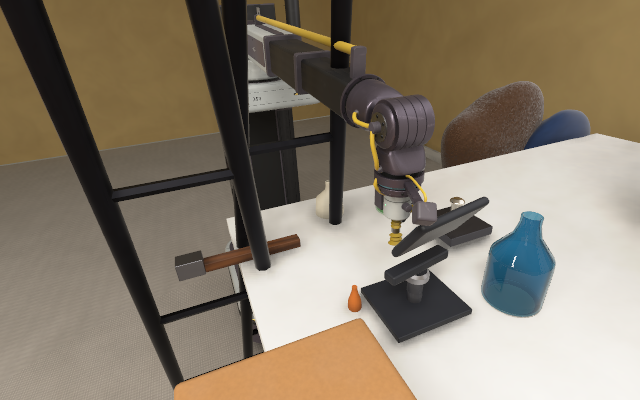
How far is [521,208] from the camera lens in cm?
90.1

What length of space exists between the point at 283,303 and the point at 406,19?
330.3 cm

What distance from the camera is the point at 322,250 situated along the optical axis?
0.782 meters

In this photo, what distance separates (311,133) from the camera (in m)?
4.247

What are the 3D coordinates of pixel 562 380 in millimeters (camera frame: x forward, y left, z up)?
(476, -345, -257)

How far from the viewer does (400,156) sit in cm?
43.8

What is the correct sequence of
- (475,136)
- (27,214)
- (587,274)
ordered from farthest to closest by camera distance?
(27,214)
(475,136)
(587,274)

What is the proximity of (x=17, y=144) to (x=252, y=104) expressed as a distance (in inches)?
165.00

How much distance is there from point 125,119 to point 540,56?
4.250 metres

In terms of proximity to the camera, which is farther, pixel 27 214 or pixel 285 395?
pixel 27 214

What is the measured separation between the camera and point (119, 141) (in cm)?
415.1

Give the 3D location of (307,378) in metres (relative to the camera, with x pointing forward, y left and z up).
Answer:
(0.371, 0.014, -0.198)

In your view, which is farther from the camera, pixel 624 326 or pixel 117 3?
pixel 117 3

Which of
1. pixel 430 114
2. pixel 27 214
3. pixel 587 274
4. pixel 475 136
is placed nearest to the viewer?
pixel 430 114

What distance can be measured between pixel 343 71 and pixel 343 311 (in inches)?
16.73

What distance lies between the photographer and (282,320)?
0.601 meters

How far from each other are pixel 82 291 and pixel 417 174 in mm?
2035

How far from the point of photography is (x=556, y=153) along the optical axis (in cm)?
123.6

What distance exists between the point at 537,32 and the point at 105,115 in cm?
435.1

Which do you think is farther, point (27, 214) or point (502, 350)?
point (27, 214)

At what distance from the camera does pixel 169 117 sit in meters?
4.249

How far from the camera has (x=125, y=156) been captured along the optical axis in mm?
3832

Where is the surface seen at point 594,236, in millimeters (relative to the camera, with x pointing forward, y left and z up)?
(773, -635, -84)
